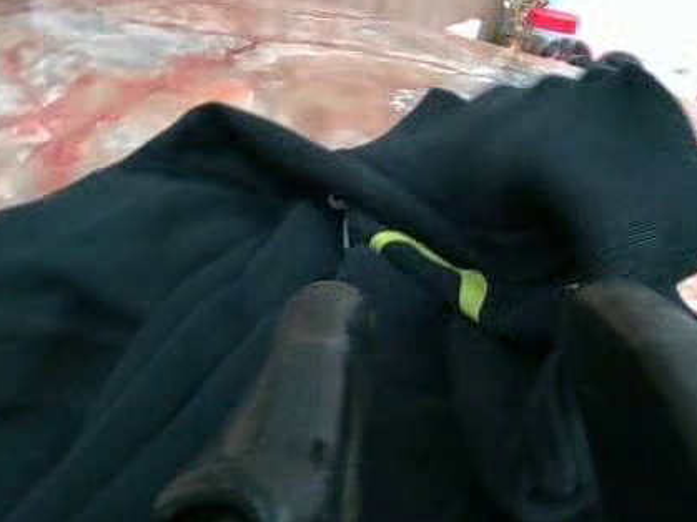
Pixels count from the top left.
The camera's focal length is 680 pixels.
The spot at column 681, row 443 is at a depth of 6.4cm.
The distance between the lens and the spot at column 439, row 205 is 22.5cm.
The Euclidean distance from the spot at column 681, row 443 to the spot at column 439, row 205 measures 16.6cm.
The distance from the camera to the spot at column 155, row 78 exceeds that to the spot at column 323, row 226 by 24.2cm.
